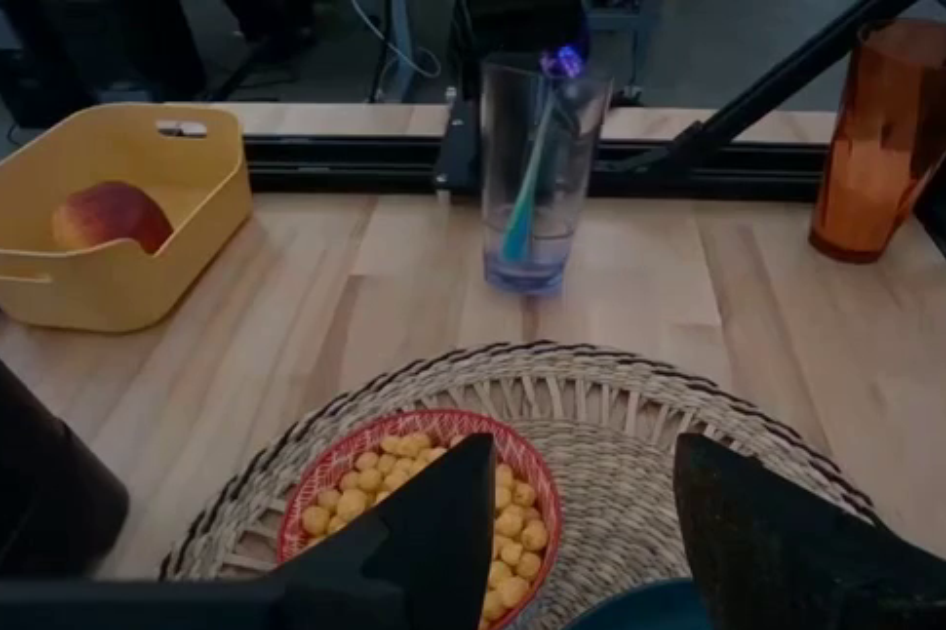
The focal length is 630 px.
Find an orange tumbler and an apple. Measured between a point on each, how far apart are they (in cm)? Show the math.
Orange tumbler: pixel (927, 65), depth ≈ 39.4 cm
Apple: pixel (108, 213), depth ≈ 42.2 cm
Difference across the image ≈ 54.2 cm
Depth difference = 42.2 - 39.4 = 2.8 cm
Total distance = √(difference across the image² + depth difference²) = √(54.2² + 2.8²) = 54.3 cm
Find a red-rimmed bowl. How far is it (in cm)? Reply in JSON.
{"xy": [445, 422], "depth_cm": 31.0}
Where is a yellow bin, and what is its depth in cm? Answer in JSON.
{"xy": [102, 289], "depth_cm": 39.8}
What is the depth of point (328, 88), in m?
2.632
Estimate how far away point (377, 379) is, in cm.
39.9
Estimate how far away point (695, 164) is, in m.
0.547
